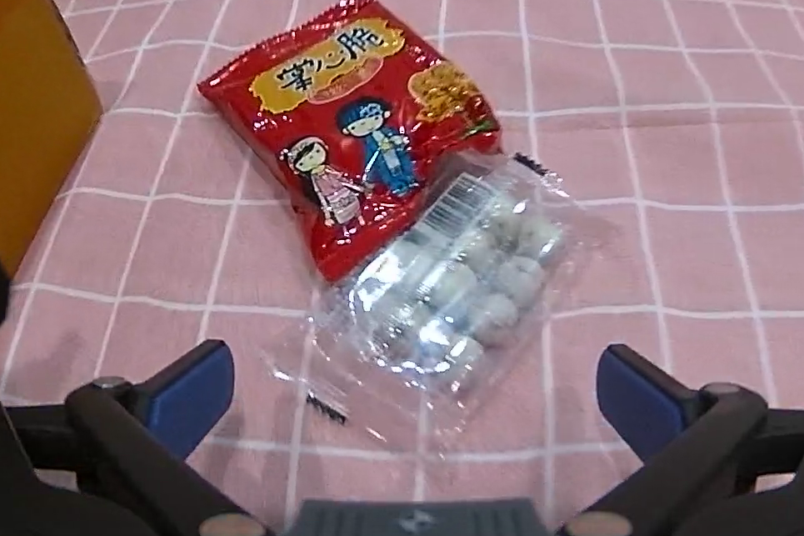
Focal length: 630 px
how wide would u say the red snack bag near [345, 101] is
Looks like 7.6 centimeters.

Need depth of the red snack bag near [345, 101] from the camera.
Roughly 22.3 centimeters from the viewpoint.

